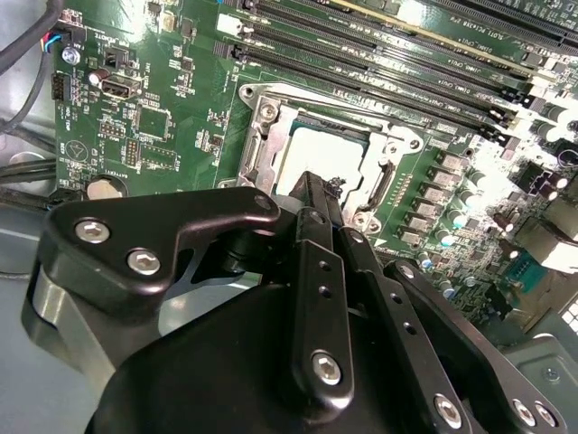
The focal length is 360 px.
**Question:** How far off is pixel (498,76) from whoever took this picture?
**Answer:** 176 mm

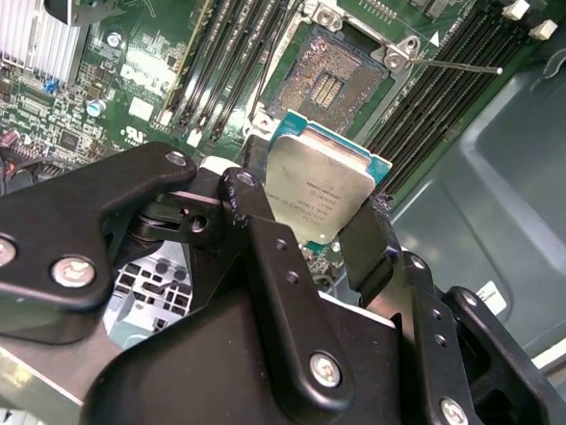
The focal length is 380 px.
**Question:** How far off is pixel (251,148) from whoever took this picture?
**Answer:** 137 mm

